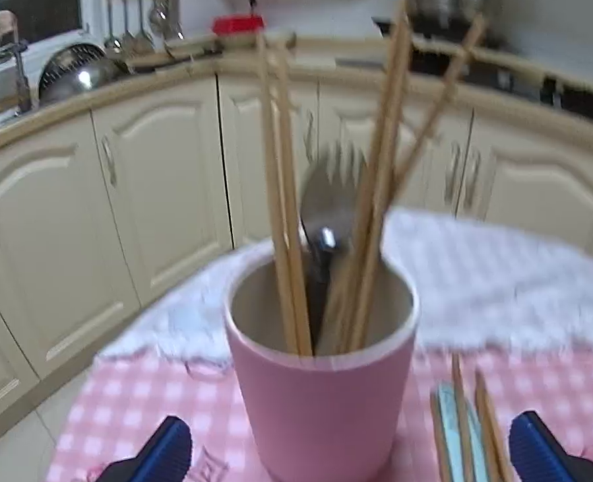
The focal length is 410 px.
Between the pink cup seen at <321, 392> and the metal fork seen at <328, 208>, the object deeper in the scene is the metal fork.
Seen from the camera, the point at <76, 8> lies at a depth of 1.284m.
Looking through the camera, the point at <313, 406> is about 0.142m away.
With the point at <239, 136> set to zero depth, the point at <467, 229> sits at -0.857m.
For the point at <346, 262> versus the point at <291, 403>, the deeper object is the point at <346, 262>.
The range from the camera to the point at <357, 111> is 0.954m.
